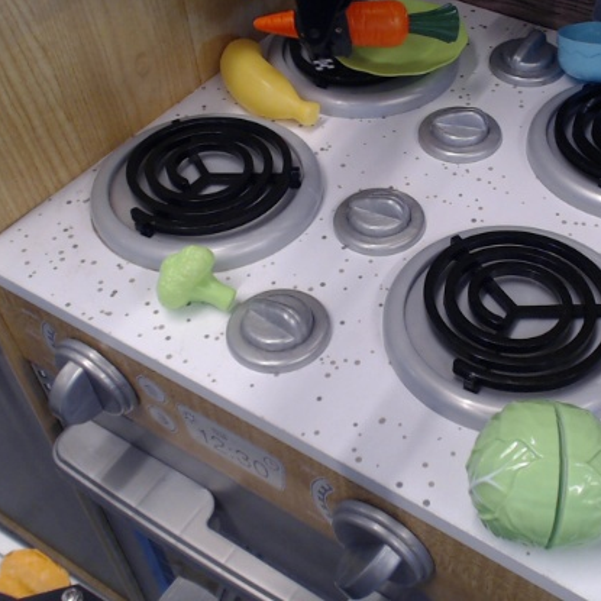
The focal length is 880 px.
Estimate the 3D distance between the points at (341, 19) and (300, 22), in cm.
2.7
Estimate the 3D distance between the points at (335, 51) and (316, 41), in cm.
6.1
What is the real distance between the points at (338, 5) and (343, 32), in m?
0.022
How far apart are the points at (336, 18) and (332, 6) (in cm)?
1.5
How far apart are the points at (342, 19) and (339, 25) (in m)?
0.005
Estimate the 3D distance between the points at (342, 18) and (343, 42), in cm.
1.7
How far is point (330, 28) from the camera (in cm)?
50.0
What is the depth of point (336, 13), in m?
0.502
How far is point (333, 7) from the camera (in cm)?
48.6
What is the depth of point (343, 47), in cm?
52.1
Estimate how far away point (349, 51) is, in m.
0.531
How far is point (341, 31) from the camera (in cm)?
50.4
